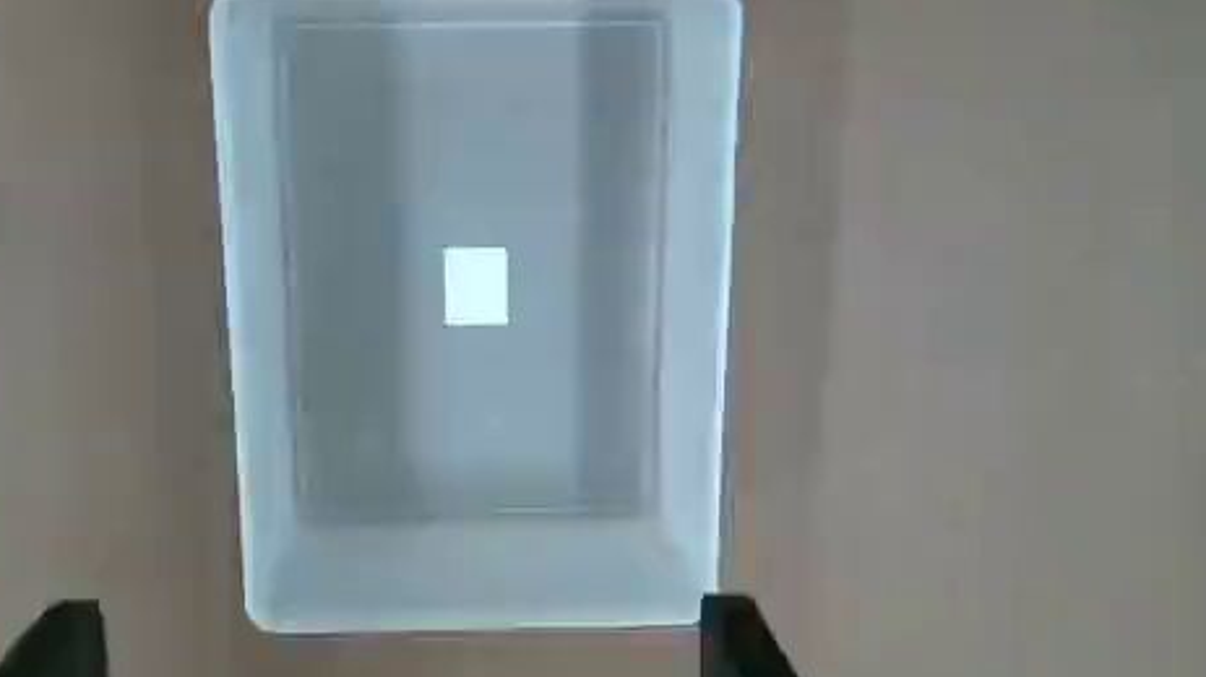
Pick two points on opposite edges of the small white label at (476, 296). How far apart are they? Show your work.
Physical size ≈ 4.6 cm
Opposite edges: (476, 248), (476, 326)
Apparent size = 326 - 248 = 78 px
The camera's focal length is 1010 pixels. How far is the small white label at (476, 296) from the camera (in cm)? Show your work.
Depth = focal length × physical size / apparent size = 1010 × 4.6 / 78 = 59.6 cm
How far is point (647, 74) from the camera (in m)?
0.559
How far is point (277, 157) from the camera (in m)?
0.561
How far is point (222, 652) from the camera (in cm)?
62.4
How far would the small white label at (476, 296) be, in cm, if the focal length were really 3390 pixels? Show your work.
Depth = focal length × physical size / apparent size = 3390 × 4.6 / 78 = 199.9 cm
